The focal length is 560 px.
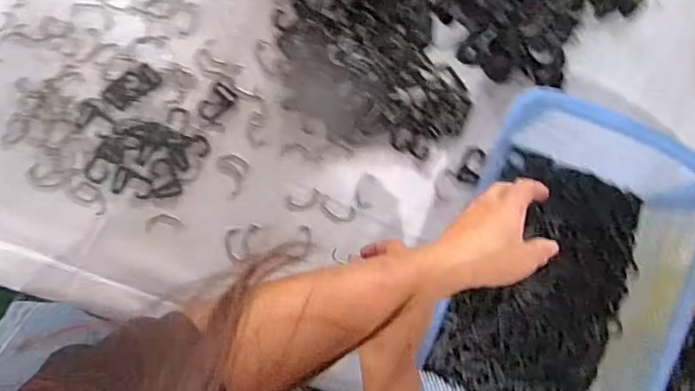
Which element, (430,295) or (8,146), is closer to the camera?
(430,295)

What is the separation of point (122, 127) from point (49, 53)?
4.09 inches

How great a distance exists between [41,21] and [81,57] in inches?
2.07

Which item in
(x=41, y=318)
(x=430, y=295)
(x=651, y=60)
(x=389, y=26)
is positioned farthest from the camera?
(x=651, y=60)

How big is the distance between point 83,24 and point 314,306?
0.44 m

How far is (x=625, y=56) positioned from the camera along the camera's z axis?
2.288 feet

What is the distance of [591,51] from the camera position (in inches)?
27.12

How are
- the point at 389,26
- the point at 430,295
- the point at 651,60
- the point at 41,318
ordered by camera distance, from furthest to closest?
the point at 651,60
the point at 389,26
the point at 41,318
the point at 430,295

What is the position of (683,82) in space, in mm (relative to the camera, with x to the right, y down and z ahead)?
(410, -138, 721)

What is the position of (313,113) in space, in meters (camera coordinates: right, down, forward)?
(-0.040, -0.089, 0.622)

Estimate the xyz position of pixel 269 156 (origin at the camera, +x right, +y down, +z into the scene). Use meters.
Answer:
(-0.088, -0.042, 0.617)

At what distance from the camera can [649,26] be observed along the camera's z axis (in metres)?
0.69

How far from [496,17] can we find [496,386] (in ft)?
1.35

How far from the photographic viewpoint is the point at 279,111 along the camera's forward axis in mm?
619

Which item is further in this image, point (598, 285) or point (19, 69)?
point (598, 285)

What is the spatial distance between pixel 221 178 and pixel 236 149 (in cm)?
3.5

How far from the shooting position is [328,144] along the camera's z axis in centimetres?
62.5

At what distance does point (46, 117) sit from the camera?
1.860 ft

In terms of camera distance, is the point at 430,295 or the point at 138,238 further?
the point at 138,238

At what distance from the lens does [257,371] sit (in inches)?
11.34

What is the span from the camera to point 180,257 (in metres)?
0.60

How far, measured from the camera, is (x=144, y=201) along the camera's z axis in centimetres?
59.1

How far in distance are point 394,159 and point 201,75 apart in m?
0.23
